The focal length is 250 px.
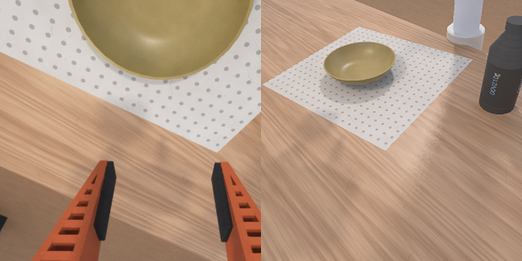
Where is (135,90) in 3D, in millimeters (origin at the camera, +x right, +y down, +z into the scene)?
(7, -47, 304)

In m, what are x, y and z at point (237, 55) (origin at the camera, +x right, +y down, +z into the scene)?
(0.114, -0.080, 0.256)

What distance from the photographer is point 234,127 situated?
32.0 cm

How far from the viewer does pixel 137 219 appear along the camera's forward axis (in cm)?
49.9

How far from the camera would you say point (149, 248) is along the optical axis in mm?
2200

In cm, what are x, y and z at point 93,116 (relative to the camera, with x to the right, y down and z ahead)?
(-4.6, -1.9, 33.9)

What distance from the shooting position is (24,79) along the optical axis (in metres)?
0.315

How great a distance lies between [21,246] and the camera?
2380 mm

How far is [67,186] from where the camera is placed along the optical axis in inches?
17.72

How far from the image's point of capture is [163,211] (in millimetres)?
472

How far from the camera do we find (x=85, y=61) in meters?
0.287

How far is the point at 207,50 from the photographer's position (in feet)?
0.766
